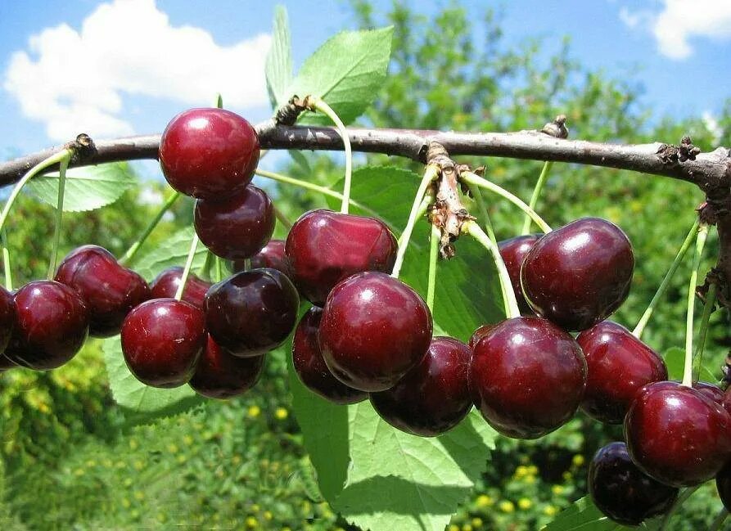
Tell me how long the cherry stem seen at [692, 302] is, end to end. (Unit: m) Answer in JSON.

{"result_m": 0.032}

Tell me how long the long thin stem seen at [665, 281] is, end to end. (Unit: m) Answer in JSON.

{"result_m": 0.026}

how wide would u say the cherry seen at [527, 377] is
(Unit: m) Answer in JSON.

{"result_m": 0.020}

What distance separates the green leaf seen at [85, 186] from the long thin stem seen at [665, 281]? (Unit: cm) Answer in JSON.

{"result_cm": 15.8}

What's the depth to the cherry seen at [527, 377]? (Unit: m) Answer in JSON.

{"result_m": 0.172}

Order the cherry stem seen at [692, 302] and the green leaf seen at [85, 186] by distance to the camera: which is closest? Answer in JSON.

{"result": "cherry stem"}

